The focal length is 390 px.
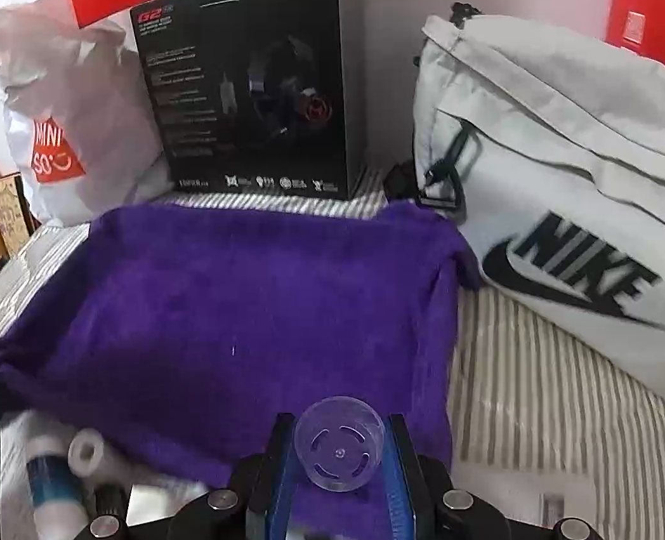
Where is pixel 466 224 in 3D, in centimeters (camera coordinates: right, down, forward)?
(9.3, -3.4, 26.3)

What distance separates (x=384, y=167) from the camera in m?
0.448

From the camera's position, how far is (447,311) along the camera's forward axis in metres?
0.230

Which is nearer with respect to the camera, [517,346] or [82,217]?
[517,346]

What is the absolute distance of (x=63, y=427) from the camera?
0.218 m

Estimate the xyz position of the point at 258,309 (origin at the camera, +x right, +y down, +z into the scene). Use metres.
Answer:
(-0.054, 0.029, 0.282)

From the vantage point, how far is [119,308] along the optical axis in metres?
0.296

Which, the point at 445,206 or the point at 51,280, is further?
the point at 51,280

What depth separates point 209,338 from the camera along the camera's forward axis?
0.868 feet

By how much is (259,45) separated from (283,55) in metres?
0.025

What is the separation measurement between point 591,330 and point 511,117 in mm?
151

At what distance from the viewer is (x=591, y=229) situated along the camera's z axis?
0.193 meters

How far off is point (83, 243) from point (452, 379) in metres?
0.345

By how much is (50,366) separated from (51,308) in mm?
53

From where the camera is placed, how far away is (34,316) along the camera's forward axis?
261mm

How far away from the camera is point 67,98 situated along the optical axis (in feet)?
0.948

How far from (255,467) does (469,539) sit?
53 millimetres

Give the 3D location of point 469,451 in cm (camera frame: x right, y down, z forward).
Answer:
(7.8, 10.0, 19.3)

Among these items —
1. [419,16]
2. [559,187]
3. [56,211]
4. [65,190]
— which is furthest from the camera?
[56,211]

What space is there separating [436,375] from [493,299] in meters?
0.113

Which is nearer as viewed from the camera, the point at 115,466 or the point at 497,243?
the point at 115,466

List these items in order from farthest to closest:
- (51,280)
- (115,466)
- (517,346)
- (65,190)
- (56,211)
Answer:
1. (56,211)
2. (65,190)
3. (51,280)
4. (517,346)
5. (115,466)

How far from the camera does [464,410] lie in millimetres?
214
